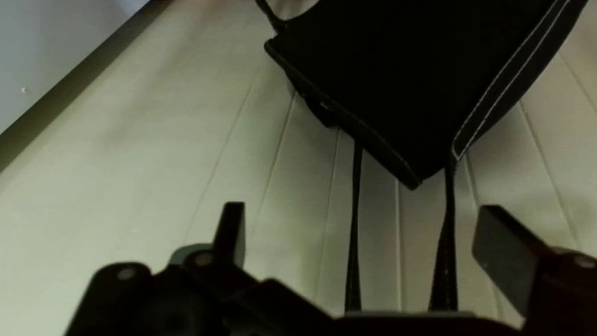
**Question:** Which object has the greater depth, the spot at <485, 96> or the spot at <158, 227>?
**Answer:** the spot at <158, 227>

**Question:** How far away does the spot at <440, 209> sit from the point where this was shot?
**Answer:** 49.5 centimeters

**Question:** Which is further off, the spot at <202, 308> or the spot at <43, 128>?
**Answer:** the spot at <43, 128>

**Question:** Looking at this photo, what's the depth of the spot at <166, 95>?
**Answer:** 80.8 centimeters

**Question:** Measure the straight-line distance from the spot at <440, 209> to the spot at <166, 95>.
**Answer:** 54.9 centimeters

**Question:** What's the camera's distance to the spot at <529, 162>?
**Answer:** 53.2 centimeters

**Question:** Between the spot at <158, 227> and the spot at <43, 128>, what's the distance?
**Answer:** 41.5 centimeters

